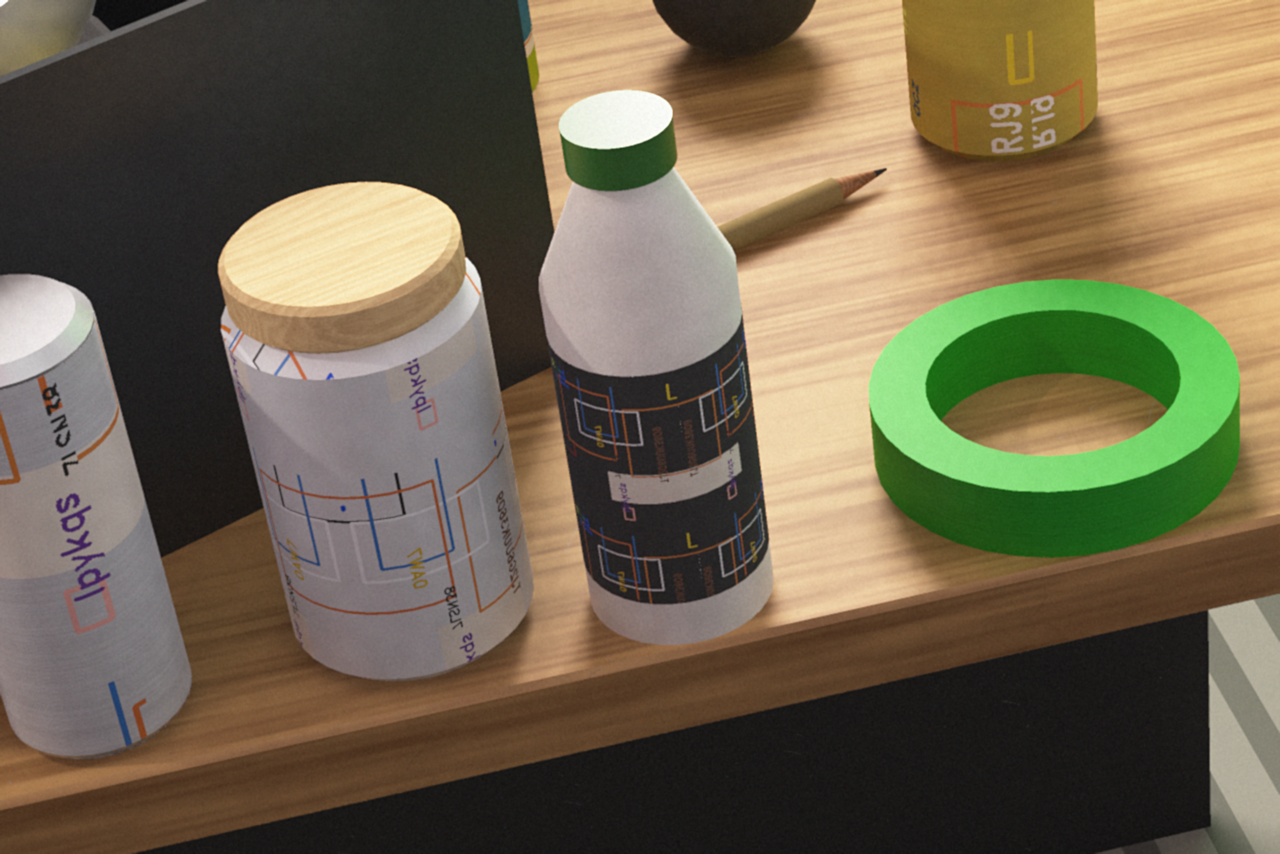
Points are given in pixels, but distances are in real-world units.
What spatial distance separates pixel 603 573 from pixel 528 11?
0.336 metres

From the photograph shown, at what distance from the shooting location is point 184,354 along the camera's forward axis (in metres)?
0.886

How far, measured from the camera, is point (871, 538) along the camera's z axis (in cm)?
87.9

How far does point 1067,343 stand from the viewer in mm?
928

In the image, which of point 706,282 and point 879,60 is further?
point 879,60

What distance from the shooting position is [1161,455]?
855 mm

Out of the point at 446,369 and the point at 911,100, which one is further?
the point at 911,100

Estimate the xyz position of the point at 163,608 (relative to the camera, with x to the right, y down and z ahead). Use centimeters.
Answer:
(-13.3, 5.1, 83.1)

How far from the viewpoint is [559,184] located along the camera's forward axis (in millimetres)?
1067

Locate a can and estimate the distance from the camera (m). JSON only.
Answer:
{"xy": [76, 542], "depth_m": 0.794}

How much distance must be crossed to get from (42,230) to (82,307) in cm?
6.4

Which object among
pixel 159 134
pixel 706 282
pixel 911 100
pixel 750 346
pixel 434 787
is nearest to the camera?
pixel 706 282

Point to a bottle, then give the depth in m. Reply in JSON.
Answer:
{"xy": [653, 384], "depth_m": 0.797}

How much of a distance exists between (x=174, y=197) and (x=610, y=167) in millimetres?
154

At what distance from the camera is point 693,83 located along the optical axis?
1116 mm

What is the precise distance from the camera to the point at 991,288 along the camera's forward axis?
0.936 m

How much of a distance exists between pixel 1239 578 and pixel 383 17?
0.986ft

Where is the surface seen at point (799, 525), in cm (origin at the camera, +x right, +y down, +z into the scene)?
(4.8, 2.9, 88.8)

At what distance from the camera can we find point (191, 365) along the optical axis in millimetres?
889
